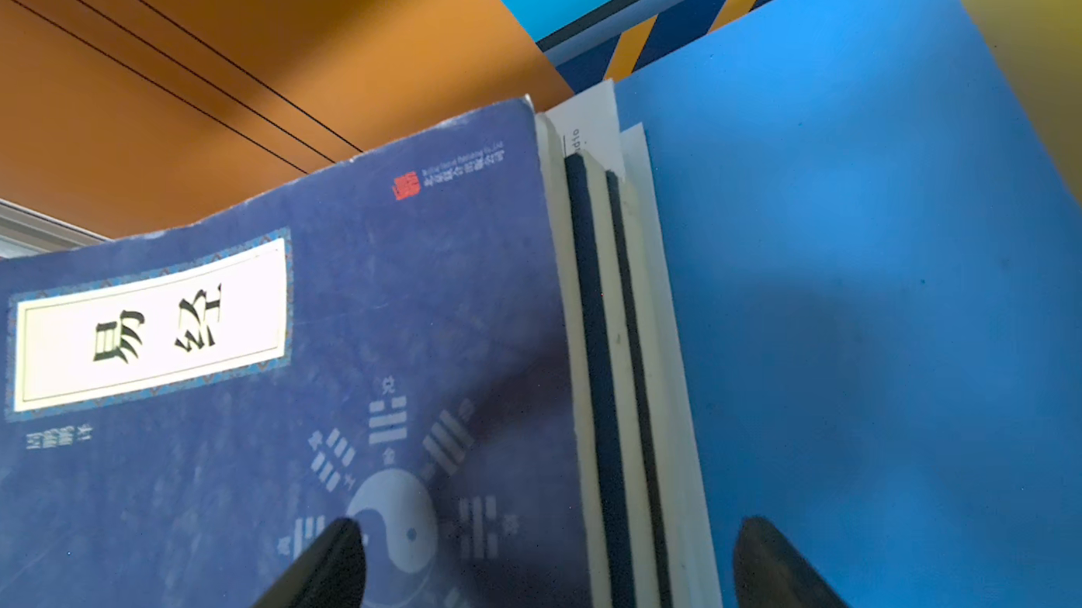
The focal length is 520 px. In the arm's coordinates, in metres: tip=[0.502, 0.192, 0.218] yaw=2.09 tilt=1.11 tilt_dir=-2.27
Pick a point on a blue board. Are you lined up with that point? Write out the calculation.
Blue board: at (944, 410)
Going straight down, the gripper lands at: (546, 546)
Offset right in the image ≈ 0.068 m
Offset up in the image ≈ 0.024 m
Image right, in the arm's axes = (cos(yaw), sin(yaw)) = (cos(2.09), sin(2.09)) = (-0.496, 0.868)
Image up, in the arm's axes = (-sin(yaw), cos(yaw)) = (-0.868, -0.496)
Move = offset right × image right + offset up × image up = 0.068 × (-0.496, 0.868) + 0.024 × (-0.868, -0.496) = (-0.055, 0.047) m
Goal = tip + move = (0.502, 0.192) + (-0.055, 0.047) = (0.447, 0.239) m
Length of the move = √((-0.055)² + 0.047²) = 0.072 m
Lined up (within 0.02 m)? 0.072 ≥ 0.02, so no
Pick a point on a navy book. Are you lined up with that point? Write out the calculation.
Navy book: at (286, 365)
Going straight down, the gripper lands at: (546, 546)
Offset right in the image ≈ -0.072 m
Offset up in the image ≈ 0.041 m
Image right, in the arm's axes = (cos(yaw), sin(yaw)) = (cos(2.09), sin(2.09)) = (-0.496, 0.868)
Image up, in the arm's axes = (-sin(yaw), cos(yaw)) = (-0.868, -0.496)
Move = offset right × image right + offset up × image up = -0.072 × (-0.496, 0.868) + 0.041 × (-0.868, -0.496) = (0.000, -0.083) m
Goal = tip + move = (0.502, 0.192) + (0.000, -0.083) = (0.502, 0.109) m
Length of the move = √(0.000² + (-0.083)²) = 0.083 m
Lined up (within 0.02 m)? 0.083 ≥ 0.02, so no
